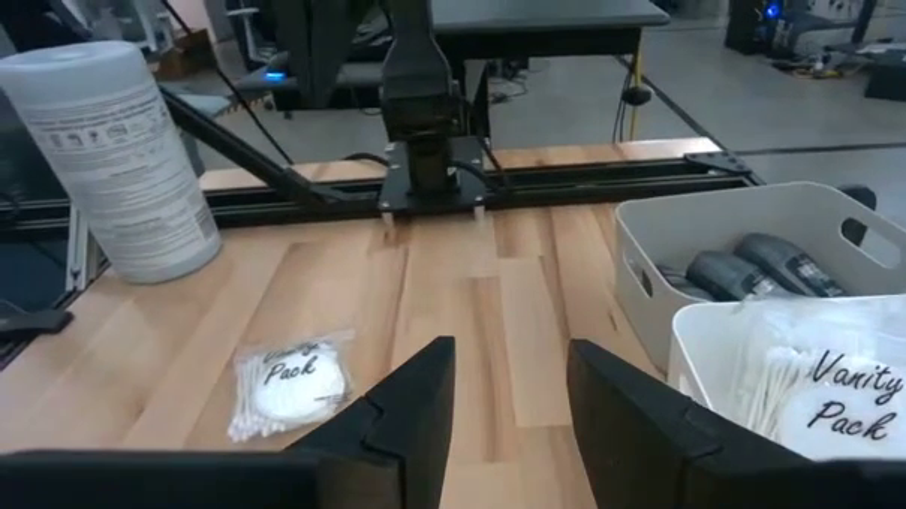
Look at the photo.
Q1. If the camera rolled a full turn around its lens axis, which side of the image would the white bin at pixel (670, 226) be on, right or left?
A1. Right.

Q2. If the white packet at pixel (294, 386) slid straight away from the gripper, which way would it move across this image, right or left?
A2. Left.

